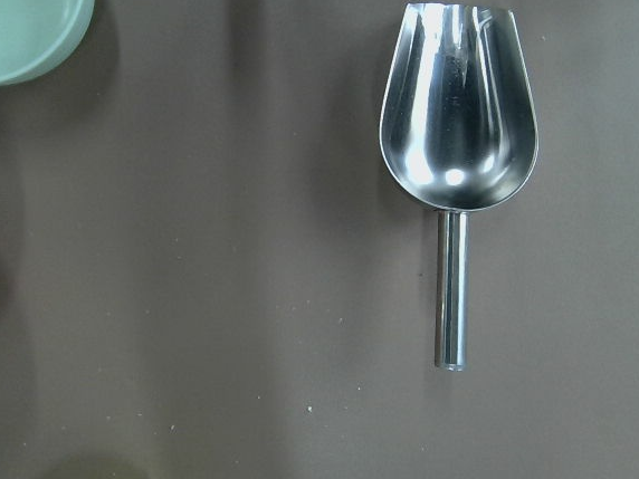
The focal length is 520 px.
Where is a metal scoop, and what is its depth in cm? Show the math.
Position in the image: (456, 155)
Opposite edges: (459, 5), (459, 370)
Size in the image = 370 - 5 = 365 px
Actual size: about 23.4 cm
Distance = focal length * actual size / size in the image = 520 * 23.4 / 365 = 33.3 cm
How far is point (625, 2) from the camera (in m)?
0.354
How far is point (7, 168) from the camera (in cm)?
36.1
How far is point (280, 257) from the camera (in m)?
0.360
